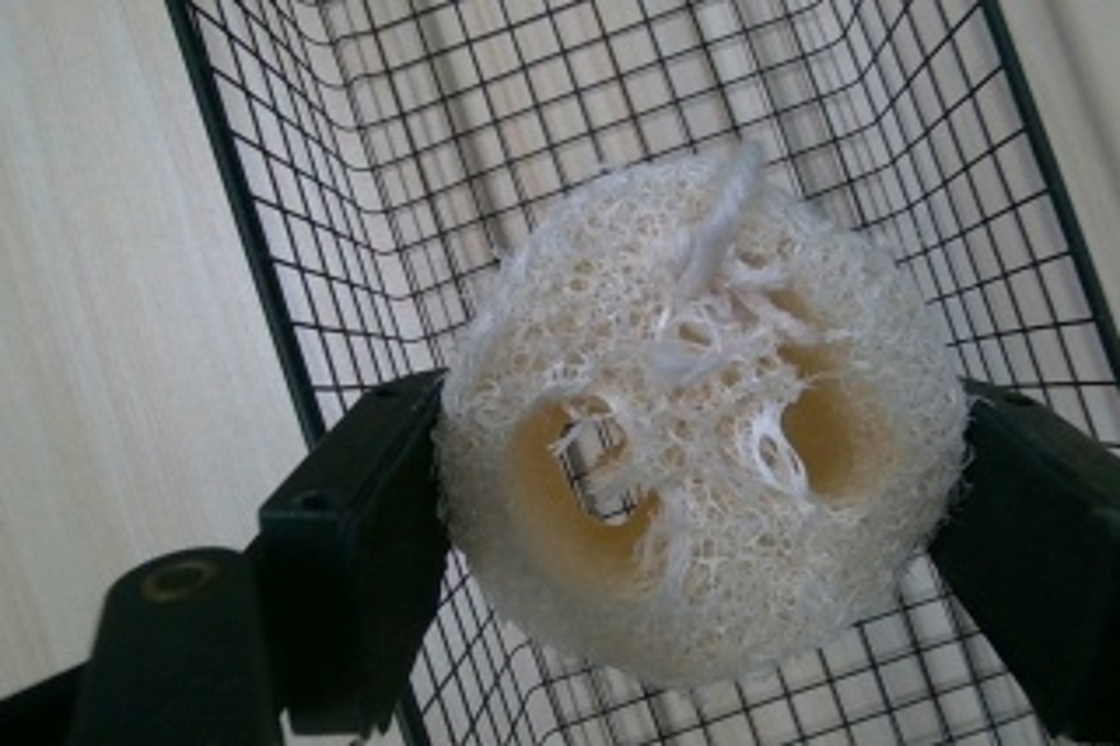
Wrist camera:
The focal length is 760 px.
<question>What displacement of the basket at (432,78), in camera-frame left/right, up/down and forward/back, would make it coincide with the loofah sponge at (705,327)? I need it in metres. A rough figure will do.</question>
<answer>right: 0.06 meters, down: 0.08 meters, back: 0.14 meters</answer>
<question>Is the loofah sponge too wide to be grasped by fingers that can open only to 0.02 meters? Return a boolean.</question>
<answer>true</answer>
